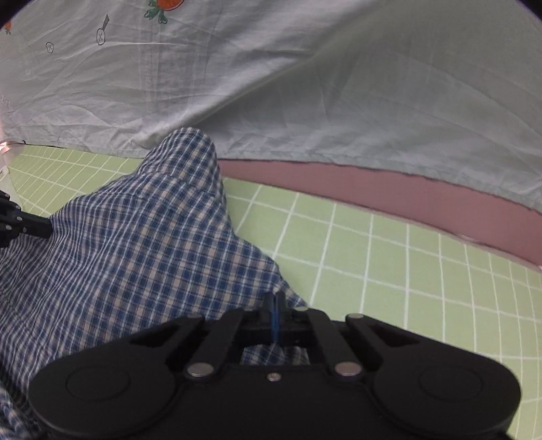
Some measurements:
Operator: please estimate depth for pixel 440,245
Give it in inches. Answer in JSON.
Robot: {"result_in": 8.4}
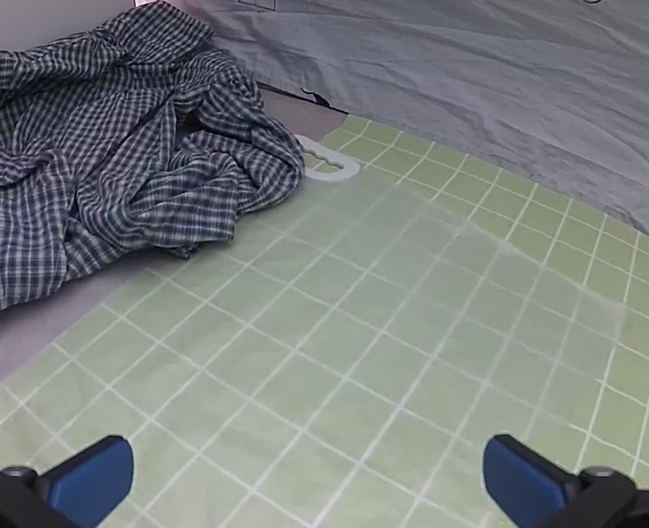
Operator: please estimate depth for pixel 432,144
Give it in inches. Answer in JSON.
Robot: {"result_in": 21.1}
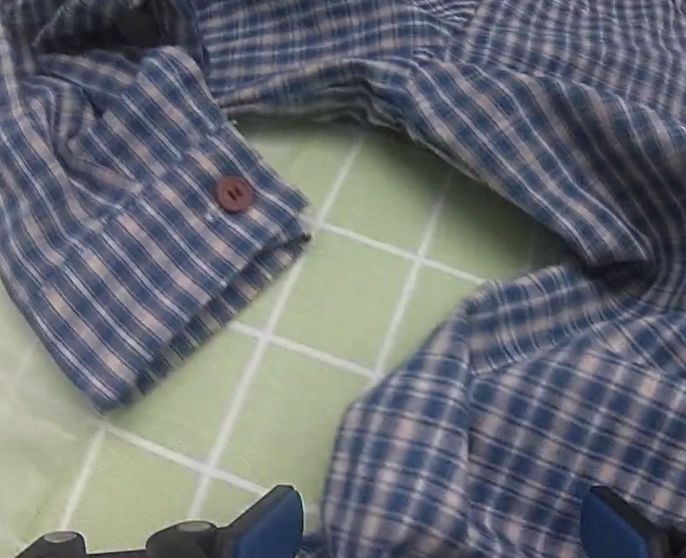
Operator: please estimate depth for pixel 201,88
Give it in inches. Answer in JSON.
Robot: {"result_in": 8.1}
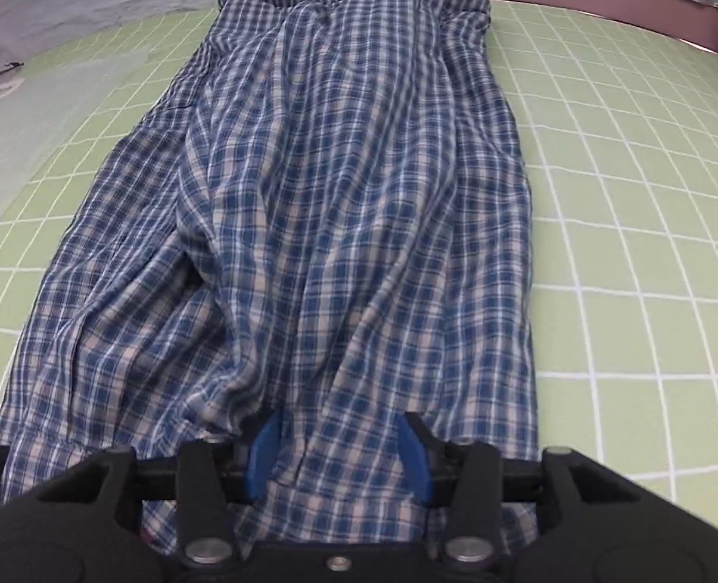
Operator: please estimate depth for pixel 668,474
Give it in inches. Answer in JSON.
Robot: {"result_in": 6.1}
